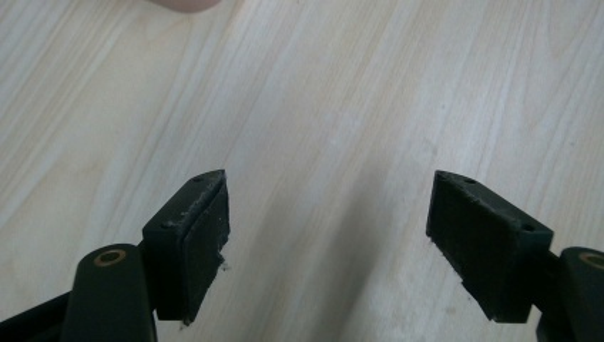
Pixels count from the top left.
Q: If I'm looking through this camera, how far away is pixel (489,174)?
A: The depth is 0.137 metres.
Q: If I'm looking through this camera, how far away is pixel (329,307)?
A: The depth is 0.128 metres.
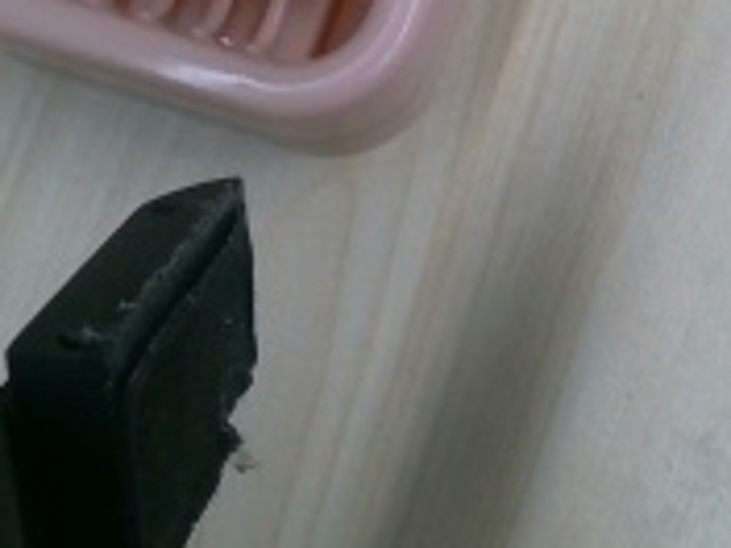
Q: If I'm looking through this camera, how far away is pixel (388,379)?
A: The depth is 0.158 metres.
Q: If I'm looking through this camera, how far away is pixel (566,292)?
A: The depth is 0.154 metres.
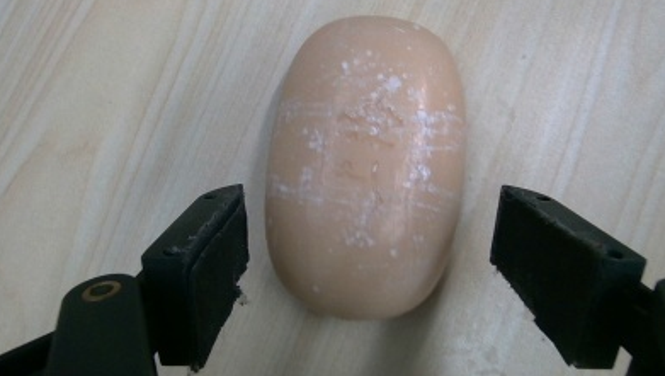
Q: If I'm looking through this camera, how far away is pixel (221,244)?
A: The depth is 0.079 metres.
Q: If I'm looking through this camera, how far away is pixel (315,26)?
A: The depth is 0.133 metres.
